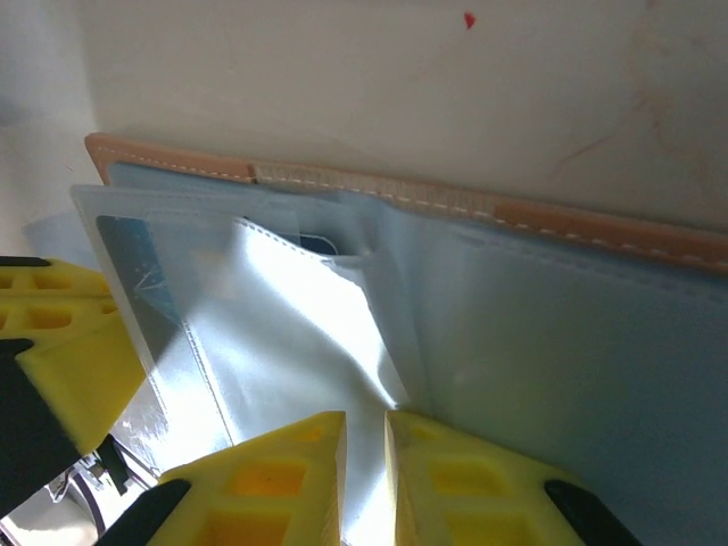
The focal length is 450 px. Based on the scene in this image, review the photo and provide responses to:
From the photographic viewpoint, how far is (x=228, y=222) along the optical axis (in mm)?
85

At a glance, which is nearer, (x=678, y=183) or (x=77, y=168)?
(x=678, y=183)

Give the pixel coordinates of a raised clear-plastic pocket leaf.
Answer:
(303,329)

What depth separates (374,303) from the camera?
0.076 m

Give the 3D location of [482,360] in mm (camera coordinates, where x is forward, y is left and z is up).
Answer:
(71, -19, -14)

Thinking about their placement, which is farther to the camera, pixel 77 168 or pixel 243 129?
pixel 77 168

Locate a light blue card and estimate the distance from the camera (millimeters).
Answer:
(127, 269), 101 millimeters

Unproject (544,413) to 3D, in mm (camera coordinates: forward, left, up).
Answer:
(70, -29, -22)

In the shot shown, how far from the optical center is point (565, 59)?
4.9 centimetres

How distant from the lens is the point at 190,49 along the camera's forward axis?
80mm

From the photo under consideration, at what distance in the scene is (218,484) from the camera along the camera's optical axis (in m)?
0.063

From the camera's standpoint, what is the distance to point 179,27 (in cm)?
7.9

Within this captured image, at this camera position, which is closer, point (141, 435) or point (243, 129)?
point (243, 129)

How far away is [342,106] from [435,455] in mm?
56

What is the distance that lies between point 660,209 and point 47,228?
192mm

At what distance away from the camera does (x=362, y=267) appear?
7.4 centimetres

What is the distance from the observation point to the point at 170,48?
8.3 cm

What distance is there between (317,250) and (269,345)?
3.2 centimetres

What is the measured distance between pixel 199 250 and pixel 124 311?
3.4cm
